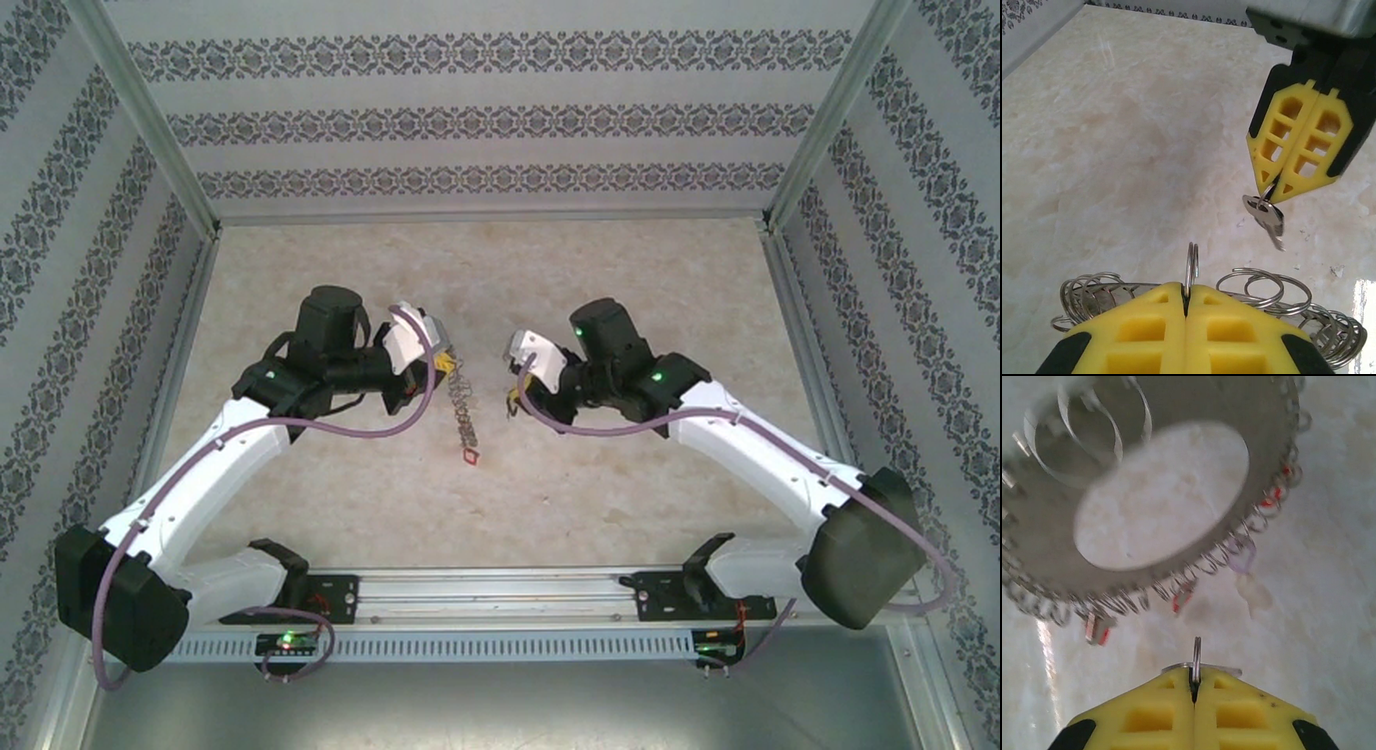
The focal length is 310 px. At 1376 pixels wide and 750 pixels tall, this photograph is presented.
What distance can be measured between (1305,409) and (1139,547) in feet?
0.92

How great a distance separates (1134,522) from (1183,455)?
4.11 inches

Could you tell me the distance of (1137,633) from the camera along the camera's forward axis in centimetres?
27.9

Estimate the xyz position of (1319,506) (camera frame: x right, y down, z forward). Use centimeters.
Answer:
(13.9, -6.1, 33.2)

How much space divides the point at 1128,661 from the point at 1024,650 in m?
0.09

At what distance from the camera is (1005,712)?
0.25 m

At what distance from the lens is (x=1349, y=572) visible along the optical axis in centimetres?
29.9

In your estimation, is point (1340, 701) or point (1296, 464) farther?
point (1296, 464)

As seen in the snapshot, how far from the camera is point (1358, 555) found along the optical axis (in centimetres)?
30.6

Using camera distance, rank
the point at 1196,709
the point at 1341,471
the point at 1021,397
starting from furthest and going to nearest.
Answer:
the point at 1021,397 → the point at 1341,471 → the point at 1196,709

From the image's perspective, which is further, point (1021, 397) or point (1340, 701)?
point (1021, 397)

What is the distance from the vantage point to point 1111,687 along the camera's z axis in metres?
0.26

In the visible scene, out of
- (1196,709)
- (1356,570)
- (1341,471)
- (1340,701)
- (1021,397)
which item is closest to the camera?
(1196,709)

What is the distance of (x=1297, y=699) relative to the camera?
25.2cm

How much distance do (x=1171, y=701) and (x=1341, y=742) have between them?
0.770 ft

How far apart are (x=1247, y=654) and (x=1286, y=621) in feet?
0.15

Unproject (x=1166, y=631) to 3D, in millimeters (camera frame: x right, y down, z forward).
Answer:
(-20, 61, 279)

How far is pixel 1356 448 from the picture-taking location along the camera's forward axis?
0.37 m

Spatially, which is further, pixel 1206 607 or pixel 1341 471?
pixel 1341 471

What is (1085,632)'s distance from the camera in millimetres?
280

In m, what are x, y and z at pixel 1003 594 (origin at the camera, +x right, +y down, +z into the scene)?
(-0.177, 0.030, 0.298)

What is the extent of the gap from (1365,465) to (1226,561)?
8.13 inches

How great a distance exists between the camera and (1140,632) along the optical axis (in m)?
0.28
